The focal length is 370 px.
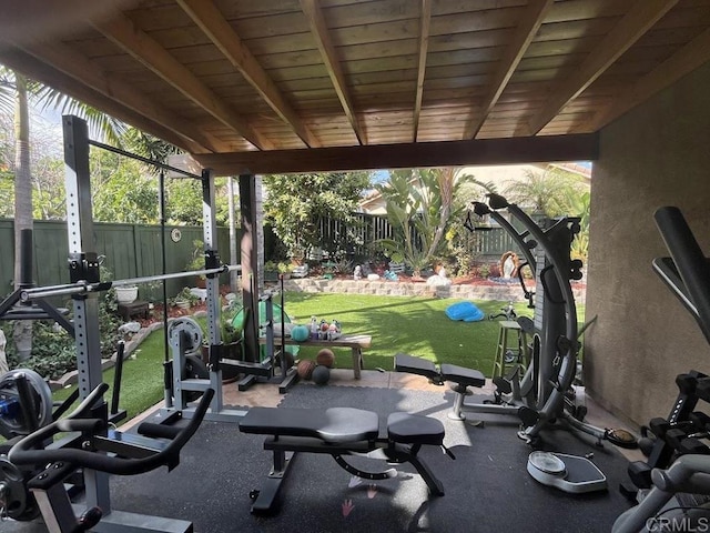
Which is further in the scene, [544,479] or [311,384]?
[311,384]

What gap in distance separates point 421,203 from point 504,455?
718 centimetres

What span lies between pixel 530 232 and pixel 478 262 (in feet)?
24.5

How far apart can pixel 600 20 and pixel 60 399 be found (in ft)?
15.8

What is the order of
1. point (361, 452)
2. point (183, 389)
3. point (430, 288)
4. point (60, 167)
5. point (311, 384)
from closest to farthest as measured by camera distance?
point (361, 452), point (183, 389), point (311, 384), point (430, 288), point (60, 167)

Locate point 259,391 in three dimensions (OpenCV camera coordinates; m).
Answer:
(-0.97, 1.27, 3.71)

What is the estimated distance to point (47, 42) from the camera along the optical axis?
2.01 m

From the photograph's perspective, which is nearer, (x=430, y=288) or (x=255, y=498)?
(x=255, y=498)

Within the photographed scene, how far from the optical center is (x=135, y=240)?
6242 mm

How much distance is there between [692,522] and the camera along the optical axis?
128 centimetres

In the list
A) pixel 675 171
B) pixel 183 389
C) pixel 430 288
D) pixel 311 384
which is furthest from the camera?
pixel 430 288

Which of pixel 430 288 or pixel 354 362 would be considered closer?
pixel 354 362

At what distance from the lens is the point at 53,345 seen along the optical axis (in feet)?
13.0

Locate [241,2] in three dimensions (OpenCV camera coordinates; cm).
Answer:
(-56, -129, 179)

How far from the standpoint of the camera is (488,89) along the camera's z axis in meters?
2.70

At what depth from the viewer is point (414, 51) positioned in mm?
2236

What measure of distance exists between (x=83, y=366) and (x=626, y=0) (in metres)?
3.23

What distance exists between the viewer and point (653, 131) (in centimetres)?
259

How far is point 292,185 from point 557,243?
7.53 m

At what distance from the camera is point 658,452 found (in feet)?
5.79

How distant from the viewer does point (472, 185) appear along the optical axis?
1071 cm

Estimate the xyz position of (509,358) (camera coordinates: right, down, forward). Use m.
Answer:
(1.60, 0.95, 3.78)

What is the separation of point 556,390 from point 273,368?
2.66 meters
